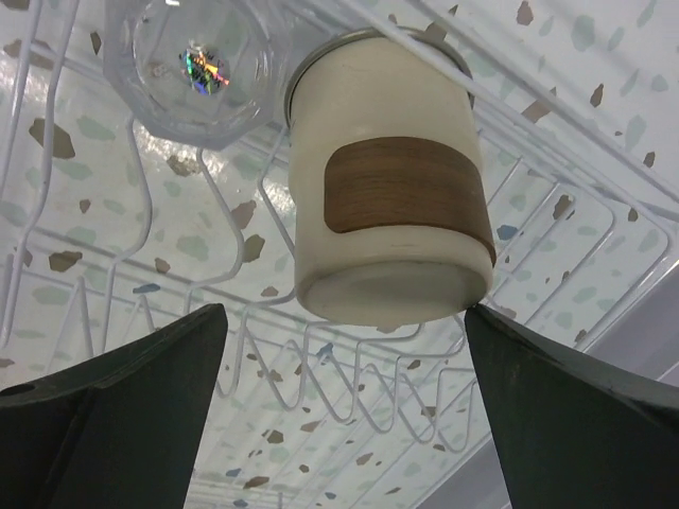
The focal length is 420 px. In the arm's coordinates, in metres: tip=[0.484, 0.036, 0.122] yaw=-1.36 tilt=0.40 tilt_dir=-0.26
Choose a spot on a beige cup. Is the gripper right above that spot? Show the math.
Beige cup: pixel (387, 202)
Where the gripper would land: (343, 311)
Gap right in the image ≈ 0.008 m
Gap up in the image ≈ 0.048 m
Image right, in the arm's axes = (cos(yaw), sin(yaw)) = (cos(-1.36), sin(-1.36)) = (0.209, -0.978)
Image up, in the arm's axes = (-sin(yaw), cos(yaw)) = (0.978, 0.209)
Move = gap right × image right + gap up × image up = 0.008 × (0.209, -0.978) + 0.048 × (0.978, 0.209) = (0.049, 0.002) m
Target = tip + move = (0.484, 0.036) + (0.049, 0.002) = (0.533, 0.038) m
Length of the move = √(0.049² + 0.002²) = 0.049 m
Lined up (within 0.02 m)? 0.049 ≥ 0.02, so no
